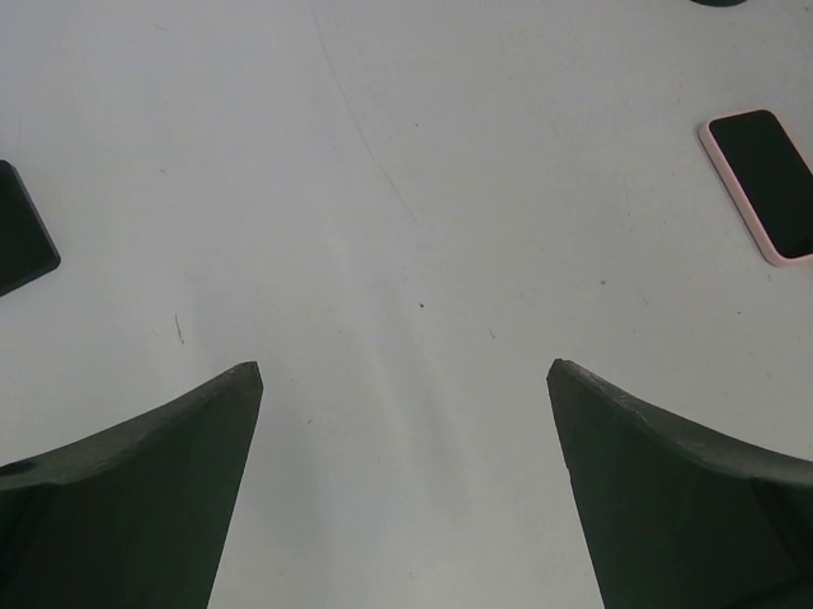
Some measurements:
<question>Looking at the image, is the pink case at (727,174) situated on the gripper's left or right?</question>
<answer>right</answer>
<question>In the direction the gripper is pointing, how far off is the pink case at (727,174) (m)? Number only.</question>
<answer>0.293</answer>
